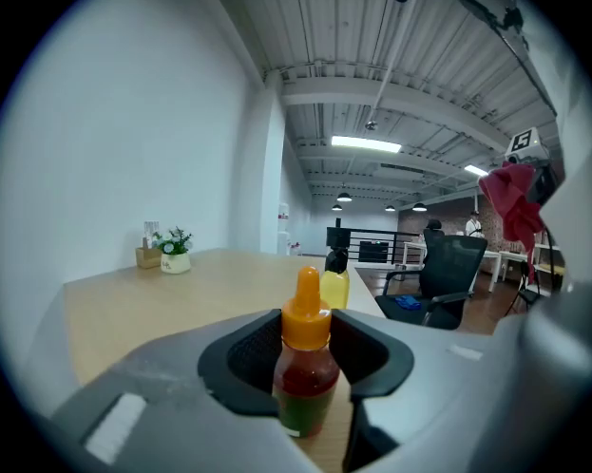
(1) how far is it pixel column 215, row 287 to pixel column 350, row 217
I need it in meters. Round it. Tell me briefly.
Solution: Around 4.4m, point to point.
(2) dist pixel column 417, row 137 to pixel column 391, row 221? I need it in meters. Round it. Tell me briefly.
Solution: Just about 2.7m.
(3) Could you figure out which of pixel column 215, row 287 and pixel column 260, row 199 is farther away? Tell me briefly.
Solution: Looks like pixel column 260, row 199.
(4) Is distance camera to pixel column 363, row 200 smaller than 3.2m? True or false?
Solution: false
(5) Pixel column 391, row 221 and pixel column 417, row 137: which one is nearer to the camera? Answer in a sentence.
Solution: That would be pixel column 417, row 137.
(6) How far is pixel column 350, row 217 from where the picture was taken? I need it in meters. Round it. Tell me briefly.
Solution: 4.3m from the camera.
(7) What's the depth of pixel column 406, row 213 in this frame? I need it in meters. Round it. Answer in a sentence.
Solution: That's 4.0m.
